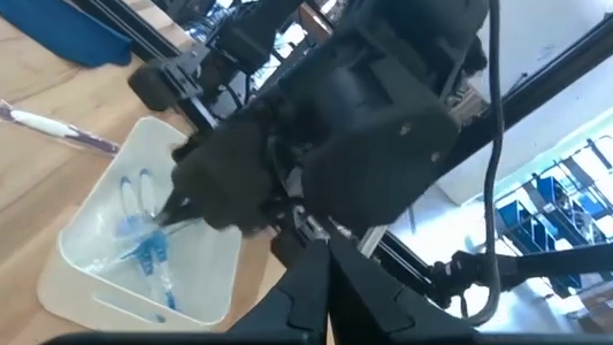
1. Quick sanity check: the point at (596, 150) more than 300 centimeters out from the camera?
A. Yes B. No
A.
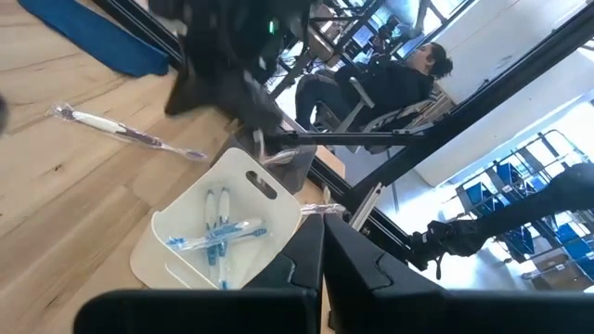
2. Quick sanity check: the point at (51, 153) more than 20 centimeters out from the camera?
A. Yes B. No
A.
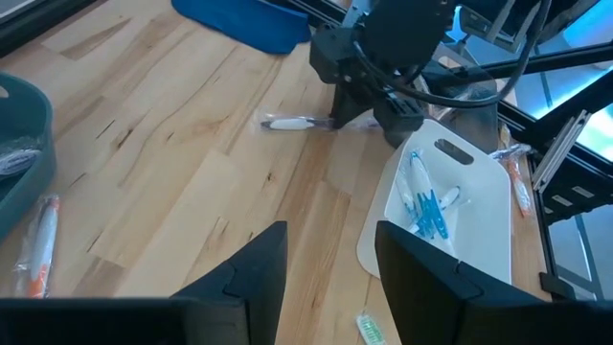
3. Quick sanity check: the point at (570, 122) more than 100 centimeters out from the camera?
A. Yes B. No
B.
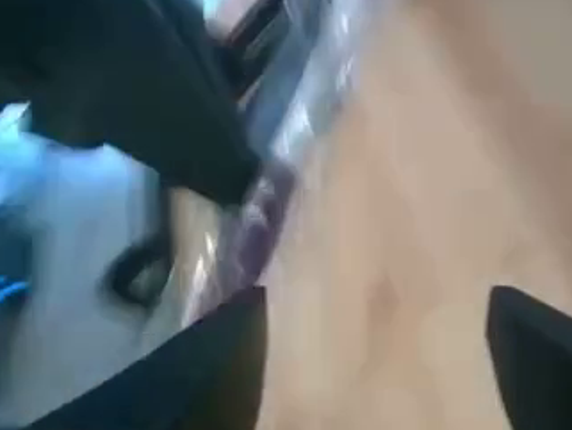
4. Quick sanity check: the point at (155, 311) more than 30 centimeters out from the camera?
A. Yes B. No
A.
